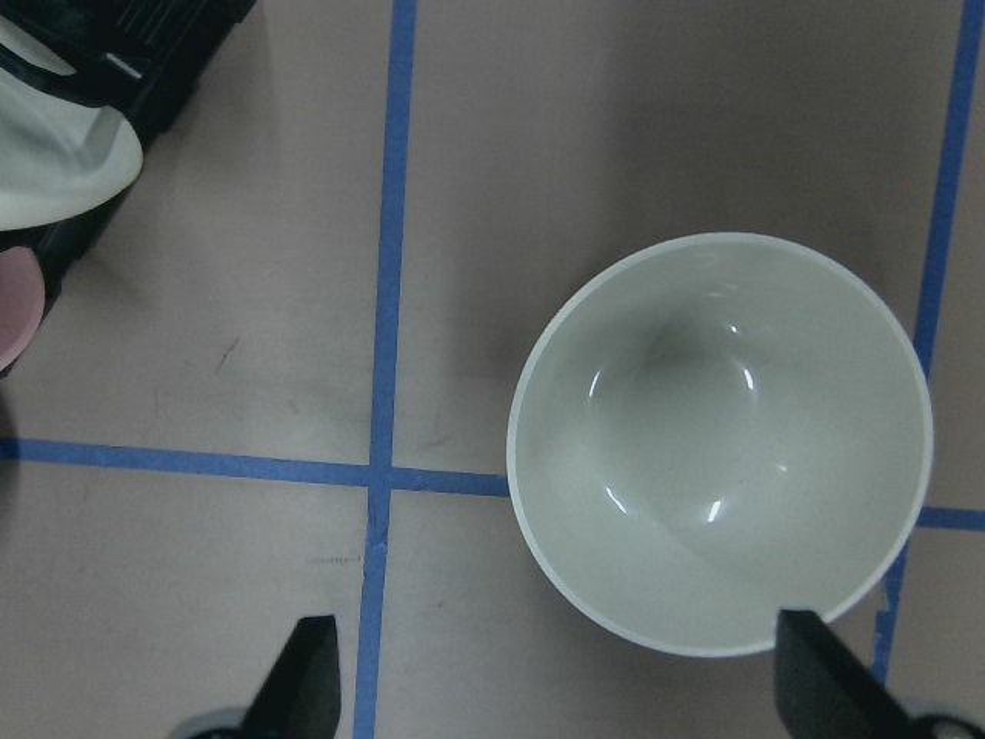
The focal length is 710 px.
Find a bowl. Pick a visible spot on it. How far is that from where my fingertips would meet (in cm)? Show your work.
Where the fingertips would meet: at (551, 627), depth: about 16.0 cm
Bowl: at (722, 444), depth: about 28.1 cm
Ahead = object depth - fingertip depth = 28.1 - 16.0 = 12.1 cm
Right of the fingertips: about 7.6 cm
Down from the fingertips: about -2.8 cm
Distance = sqrt(ahead^2 + right^2 + down^2) = sqrt(12.1^2 + 7.6^2 + (-2.8)^2) = 14.6 cm
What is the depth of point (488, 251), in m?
0.269
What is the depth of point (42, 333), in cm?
27.4
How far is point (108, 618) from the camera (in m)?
0.288
